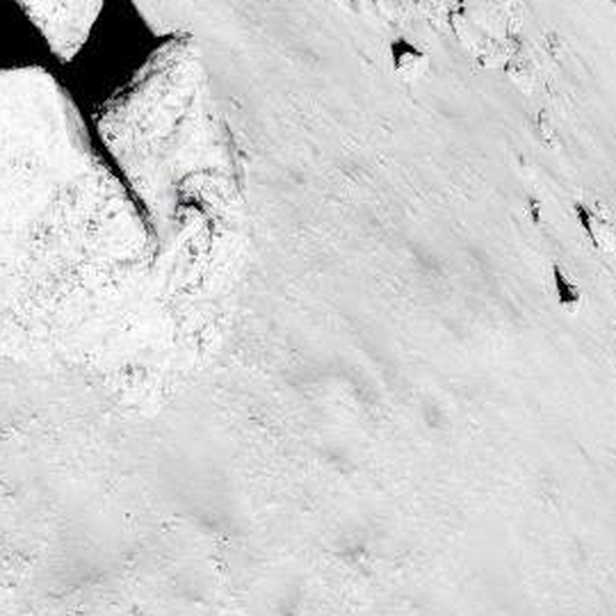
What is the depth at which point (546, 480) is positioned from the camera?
13677 millimetres

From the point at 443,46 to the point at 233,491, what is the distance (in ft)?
40.1

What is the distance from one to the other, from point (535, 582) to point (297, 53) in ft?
30.5

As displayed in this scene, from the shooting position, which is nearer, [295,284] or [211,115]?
[211,115]

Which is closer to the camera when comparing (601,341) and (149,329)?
(149,329)

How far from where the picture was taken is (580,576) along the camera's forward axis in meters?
13.4

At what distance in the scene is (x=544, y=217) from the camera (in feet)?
56.2

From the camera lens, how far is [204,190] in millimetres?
6783

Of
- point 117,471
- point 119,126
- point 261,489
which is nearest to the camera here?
point 119,126

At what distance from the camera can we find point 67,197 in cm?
570

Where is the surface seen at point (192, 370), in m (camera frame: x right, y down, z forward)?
(-1.38, 0.72, 8.38)

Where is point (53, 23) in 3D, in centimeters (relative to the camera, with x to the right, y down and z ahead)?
(-256, -287, 687)

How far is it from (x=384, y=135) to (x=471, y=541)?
700cm

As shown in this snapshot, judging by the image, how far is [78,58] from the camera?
8.01m

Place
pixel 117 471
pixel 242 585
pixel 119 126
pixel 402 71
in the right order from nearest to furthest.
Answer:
pixel 119 126, pixel 117 471, pixel 242 585, pixel 402 71

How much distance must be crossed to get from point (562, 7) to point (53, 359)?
2136cm

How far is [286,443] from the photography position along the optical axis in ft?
30.3

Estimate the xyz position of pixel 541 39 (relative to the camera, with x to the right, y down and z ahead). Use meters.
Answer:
(6.08, -7.34, 21.29)

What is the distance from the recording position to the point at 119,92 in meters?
6.86

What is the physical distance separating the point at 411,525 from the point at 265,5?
8.66m

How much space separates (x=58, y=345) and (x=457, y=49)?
13452mm

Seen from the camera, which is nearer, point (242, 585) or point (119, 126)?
point (119, 126)

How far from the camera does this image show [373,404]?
10.8m
